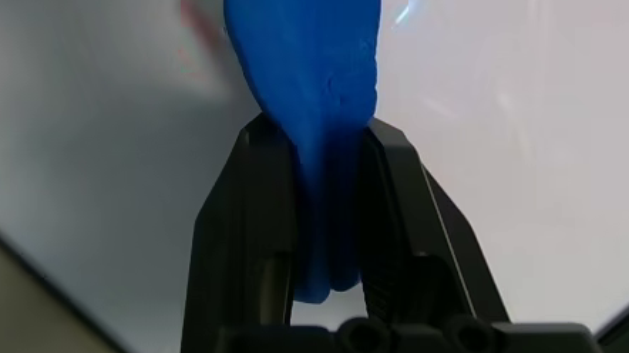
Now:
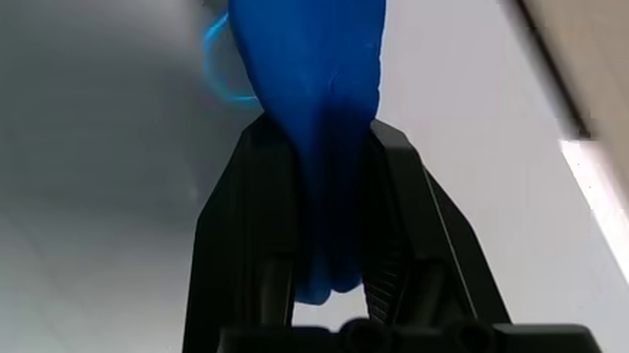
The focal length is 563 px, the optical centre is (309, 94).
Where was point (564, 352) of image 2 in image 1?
on the gripper
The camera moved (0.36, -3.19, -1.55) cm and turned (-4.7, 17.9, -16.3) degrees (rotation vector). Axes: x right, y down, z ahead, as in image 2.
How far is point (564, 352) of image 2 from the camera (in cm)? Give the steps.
Same point in image 1: it moves with the camera, so can't triangulate
Depth ≈ 6.7 cm
